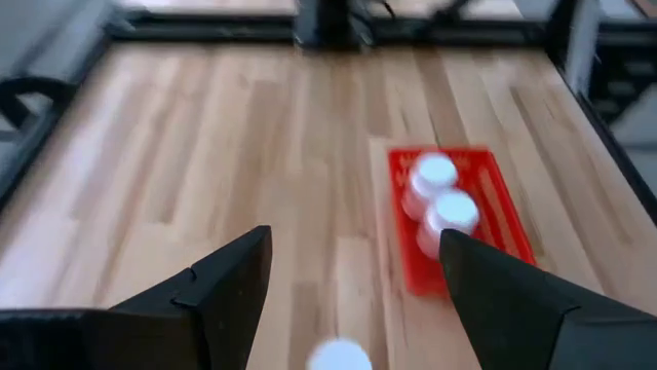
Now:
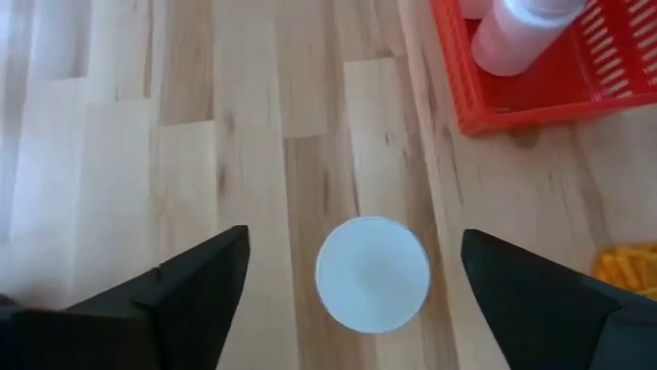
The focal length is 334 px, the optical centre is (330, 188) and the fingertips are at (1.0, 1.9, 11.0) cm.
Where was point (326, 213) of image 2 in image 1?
[316, 334]
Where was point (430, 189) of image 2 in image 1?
[386, 334]
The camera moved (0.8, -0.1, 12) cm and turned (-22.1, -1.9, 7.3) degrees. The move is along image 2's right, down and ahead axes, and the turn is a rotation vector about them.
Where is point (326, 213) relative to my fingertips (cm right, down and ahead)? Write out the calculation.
Match in image 1: (316, 334)
Lens distortion: small, but the point shifts too little to triangulate reliably
Estimated depth ~ 20.2 cm
Right of the camera = (x - centre x) * depth / focal length = (326 - 330) * 20.2 / 334 = -0.2 cm
Down from the camera = (y - centre y) * depth / focal length = (213 - 188) * 20.2 / 334 = 1.5 cm
Offset = (right, down, depth) - fingertips = (-0.2, 1.5, 20.2) - (1.0, 1.9, 11.0) = (-1.2, -0.4, 9.2) cm
Between the fingers? no
